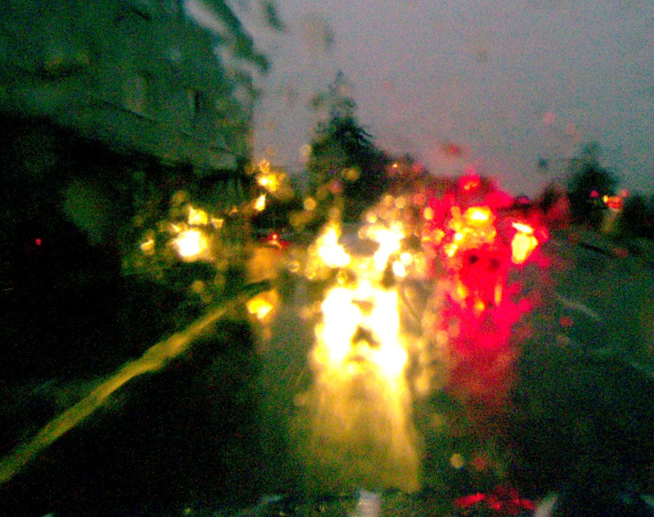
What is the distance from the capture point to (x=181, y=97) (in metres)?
17.7

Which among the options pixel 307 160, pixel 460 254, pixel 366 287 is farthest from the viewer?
pixel 307 160

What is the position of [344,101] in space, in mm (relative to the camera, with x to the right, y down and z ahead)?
(1518, -13706, 46355)

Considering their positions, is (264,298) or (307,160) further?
(307,160)

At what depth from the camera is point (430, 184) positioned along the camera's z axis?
2914 inches

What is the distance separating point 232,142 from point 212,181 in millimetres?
3516

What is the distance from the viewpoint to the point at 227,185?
21.3 meters

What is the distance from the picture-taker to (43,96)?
11.1 m

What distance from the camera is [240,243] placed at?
24.0 meters

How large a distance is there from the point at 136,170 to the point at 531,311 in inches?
425

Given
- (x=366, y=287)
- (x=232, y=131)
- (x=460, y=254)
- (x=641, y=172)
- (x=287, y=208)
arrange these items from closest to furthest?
(x=366, y=287), (x=460, y=254), (x=232, y=131), (x=641, y=172), (x=287, y=208)

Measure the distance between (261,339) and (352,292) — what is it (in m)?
6.55

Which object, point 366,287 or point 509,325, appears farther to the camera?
point 366,287

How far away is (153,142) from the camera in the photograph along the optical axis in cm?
1572

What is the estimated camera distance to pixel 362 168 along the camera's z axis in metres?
47.9

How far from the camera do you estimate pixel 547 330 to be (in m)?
7.85

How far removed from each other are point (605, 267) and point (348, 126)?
82.5ft

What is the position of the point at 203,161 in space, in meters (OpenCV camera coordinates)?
(-4.35, -3.45, 19.36)

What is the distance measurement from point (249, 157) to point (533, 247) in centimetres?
3369

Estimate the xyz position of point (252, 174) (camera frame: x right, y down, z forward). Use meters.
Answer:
(-3.41, -3.90, 24.95)

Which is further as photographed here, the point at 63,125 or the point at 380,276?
the point at 380,276

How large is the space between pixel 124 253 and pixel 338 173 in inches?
1230

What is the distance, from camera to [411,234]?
51.6 m
